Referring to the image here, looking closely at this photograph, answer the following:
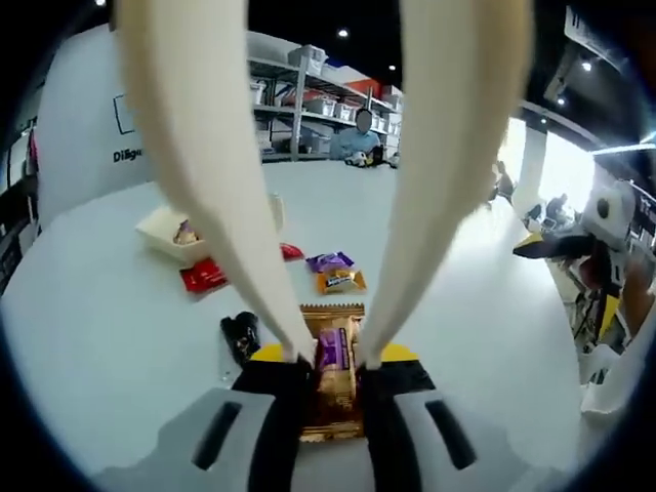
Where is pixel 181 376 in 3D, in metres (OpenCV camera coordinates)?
(-0.091, 0.079, 0.089)

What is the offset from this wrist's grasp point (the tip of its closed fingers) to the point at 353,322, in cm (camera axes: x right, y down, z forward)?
(1.5, -0.6, -0.3)

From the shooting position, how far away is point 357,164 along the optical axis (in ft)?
3.650

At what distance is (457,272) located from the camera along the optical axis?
233mm

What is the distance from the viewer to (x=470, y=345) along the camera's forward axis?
133mm

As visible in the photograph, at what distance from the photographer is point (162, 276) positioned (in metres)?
0.166

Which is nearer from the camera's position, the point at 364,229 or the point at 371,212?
the point at 364,229

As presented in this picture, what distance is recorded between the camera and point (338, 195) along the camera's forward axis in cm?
49.2

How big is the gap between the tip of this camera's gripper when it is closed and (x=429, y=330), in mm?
86

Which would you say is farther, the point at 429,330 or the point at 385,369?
the point at 429,330

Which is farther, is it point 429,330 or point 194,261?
point 194,261

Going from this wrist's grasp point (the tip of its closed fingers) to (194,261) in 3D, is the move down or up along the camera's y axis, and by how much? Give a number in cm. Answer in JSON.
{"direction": "up", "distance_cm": 3.6}

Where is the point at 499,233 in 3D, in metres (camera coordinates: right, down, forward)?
(0.398, -0.032, 0.402)

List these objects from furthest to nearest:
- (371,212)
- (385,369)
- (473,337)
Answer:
(371,212) → (473,337) → (385,369)

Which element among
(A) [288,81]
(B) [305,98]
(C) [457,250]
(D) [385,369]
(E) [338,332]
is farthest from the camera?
(B) [305,98]

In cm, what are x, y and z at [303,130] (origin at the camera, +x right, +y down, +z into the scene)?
(-38.6, -157.5, 262.5)

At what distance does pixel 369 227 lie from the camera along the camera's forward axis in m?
0.331

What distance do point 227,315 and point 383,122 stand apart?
4.374m

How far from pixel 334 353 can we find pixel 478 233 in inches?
16.49

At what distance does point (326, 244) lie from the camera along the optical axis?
0.264m

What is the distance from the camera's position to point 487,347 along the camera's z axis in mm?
129

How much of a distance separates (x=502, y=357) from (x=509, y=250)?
29.8 cm

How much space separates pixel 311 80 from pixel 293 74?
269 mm

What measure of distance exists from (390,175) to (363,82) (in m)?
3.612

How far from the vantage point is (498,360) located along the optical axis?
0.379ft

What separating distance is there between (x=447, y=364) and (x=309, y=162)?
1144 mm

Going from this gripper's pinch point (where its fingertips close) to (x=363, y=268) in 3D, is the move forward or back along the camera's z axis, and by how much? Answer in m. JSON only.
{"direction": "forward", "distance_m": 0.100}
